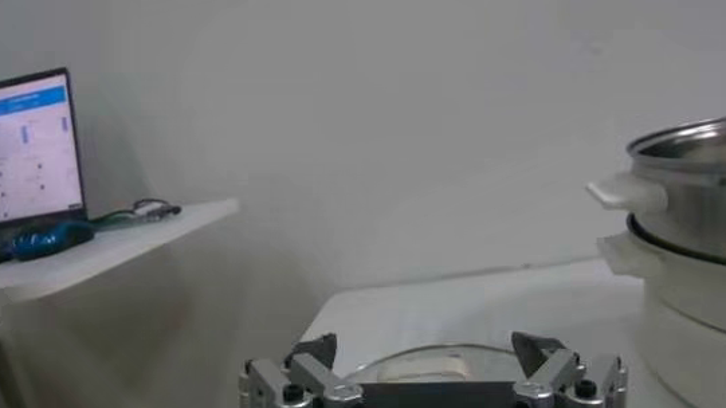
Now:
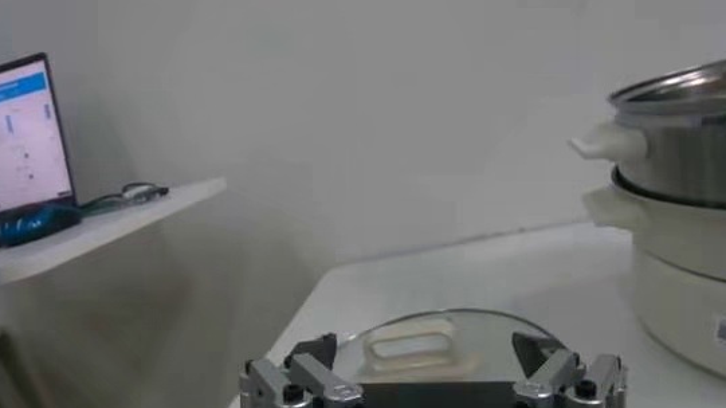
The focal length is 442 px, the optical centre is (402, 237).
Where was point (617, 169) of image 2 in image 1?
[633, 217]
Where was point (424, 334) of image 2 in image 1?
[437, 373]
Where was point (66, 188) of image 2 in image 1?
[77, 201]
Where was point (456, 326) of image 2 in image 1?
[467, 363]
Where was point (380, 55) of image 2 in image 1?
[397, 87]
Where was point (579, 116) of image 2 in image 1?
[589, 156]
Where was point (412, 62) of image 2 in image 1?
[428, 96]
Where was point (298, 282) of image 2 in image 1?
[301, 305]
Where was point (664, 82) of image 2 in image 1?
[680, 133]
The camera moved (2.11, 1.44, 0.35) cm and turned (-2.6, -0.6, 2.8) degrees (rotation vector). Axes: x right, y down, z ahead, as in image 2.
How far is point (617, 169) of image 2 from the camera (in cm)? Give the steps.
Match in image 1: (633, 217)
Lens distortion: small
Without the rotation = (633, 217) rotated by (2.6, 0.6, -2.8) degrees = (638, 185)
Disparity in x = 638 - 617 = 21 px
Pixels from centre = 638 - 402 = 236 px
Depth = (focal length * move right - pixels from centre * move ahead) / disparity = (442 * 2.11 - 236 * 0.35) / 21 = (932.62 - 82.6) / 21 = 850.02 / 21 = 40.5 cm
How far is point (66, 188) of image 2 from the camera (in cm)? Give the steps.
Match in image 1: (77, 201)
Lens distortion: small
Without the rotation = (77, 201) rotated by (2.6, 0.6, -2.8) degrees = (81, 197)
Disparity in x = 81 - 66 = 15 px
Pixels from centre = 81 - 402 = -321 px
Depth = (focal length * move right - pixels from centre * move ahead) / disparity = (442 * 2.11 - (-321) * 0.35) / 15 = (932.62 - (-112.35)) / 15 = 1044.97 / 15 = 69.7 cm
